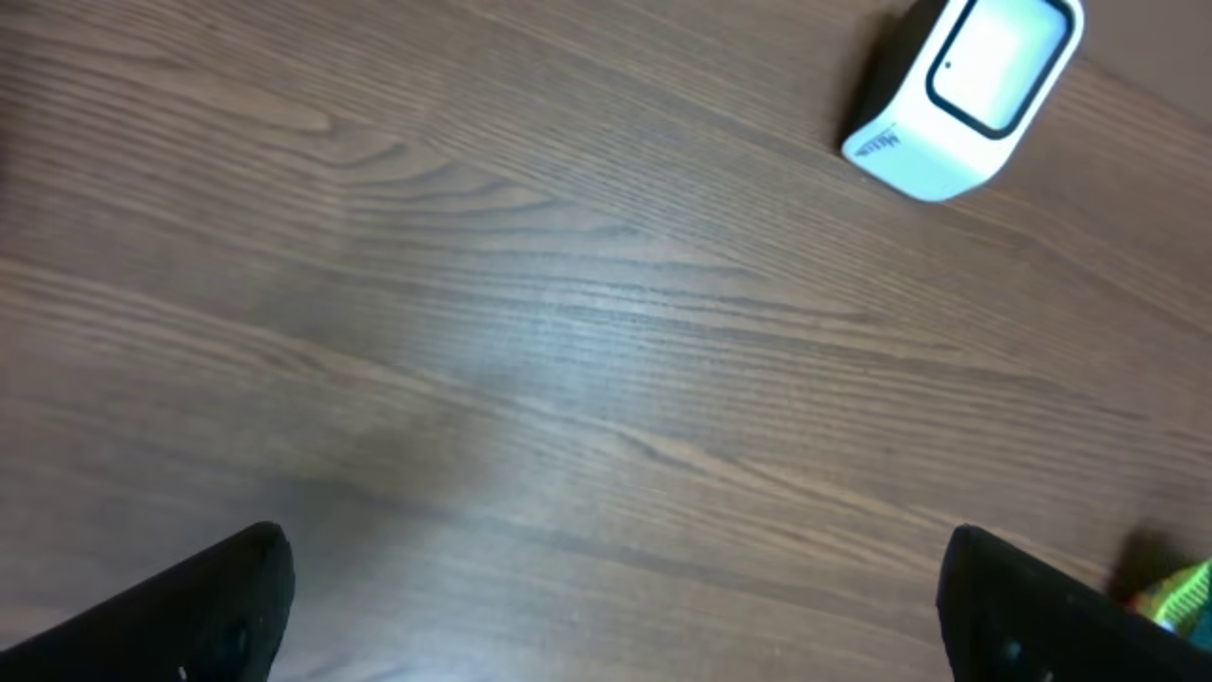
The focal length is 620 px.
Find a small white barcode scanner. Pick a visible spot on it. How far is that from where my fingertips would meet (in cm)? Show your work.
Where the fingertips would meet: at (604, 560), depth ≈ 9.5 cm
Small white barcode scanner: at (974, 59), depth ≈ 36.5 cm
Ahead = object depth - fingertip depth = 36.5 - 9.5 = 27.0 cm
Right of the fingertips ≈ 21.9 cm
Down from the fingertips ≈ -20.4 cm
Total distance = √(ahead² + right² + down²) = √(27.0² + 21.9² + (-20.4)²) = 40.3 cm
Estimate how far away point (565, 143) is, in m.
0.375
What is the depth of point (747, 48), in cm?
40.8
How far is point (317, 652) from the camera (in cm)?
33.6
